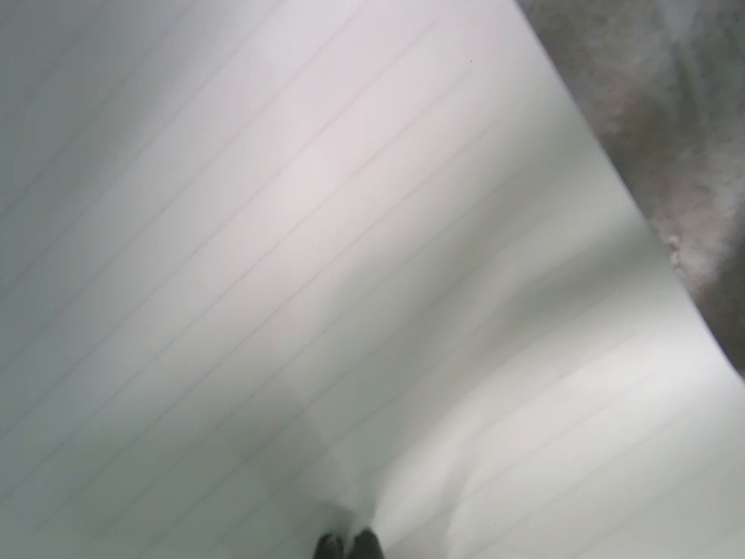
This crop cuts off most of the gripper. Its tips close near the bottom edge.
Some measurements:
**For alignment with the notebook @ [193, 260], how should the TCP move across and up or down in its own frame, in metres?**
Shift 0.026 m left and 0.058 m up.

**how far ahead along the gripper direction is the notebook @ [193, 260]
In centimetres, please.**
Estimated 0.8 cm.

